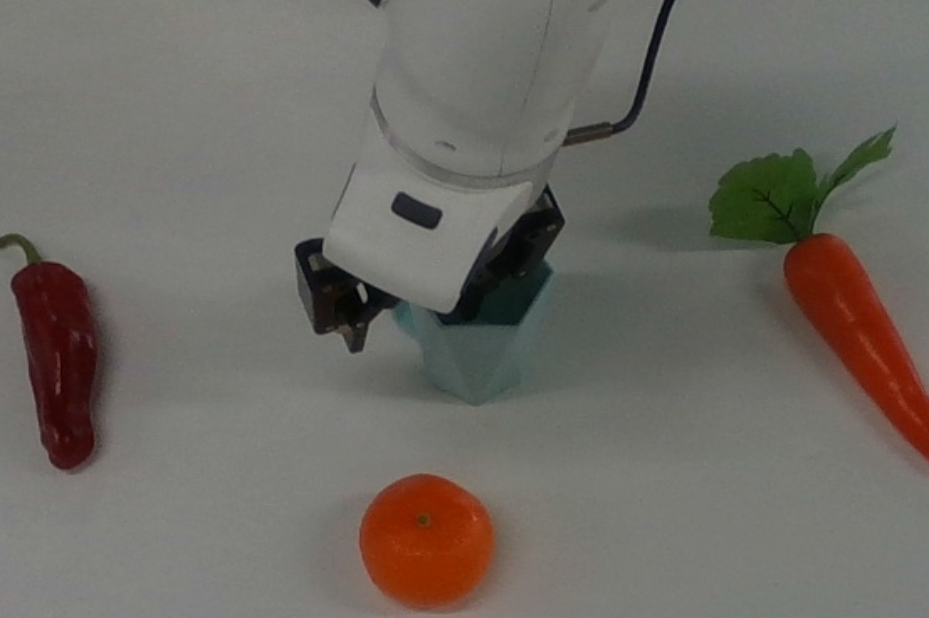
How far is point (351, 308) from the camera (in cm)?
79.8
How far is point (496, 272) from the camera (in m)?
0.82
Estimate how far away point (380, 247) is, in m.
0.64
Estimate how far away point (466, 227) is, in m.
0.64
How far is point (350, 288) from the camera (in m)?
0.80
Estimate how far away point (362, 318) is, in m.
0.80
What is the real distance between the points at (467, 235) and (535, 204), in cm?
14.6
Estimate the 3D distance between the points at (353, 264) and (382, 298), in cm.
13.4
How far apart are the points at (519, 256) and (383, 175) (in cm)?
19.1
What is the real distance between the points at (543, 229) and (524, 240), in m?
0.01
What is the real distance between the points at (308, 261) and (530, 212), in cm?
11.9
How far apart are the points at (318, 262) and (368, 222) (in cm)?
11.1
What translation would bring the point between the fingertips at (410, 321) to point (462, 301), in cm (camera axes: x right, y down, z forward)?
3.0, -1.2, 0.2
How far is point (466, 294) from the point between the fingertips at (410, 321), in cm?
3.6
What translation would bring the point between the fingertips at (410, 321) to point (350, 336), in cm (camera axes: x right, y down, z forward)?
-3.2, 1.1, -2.9
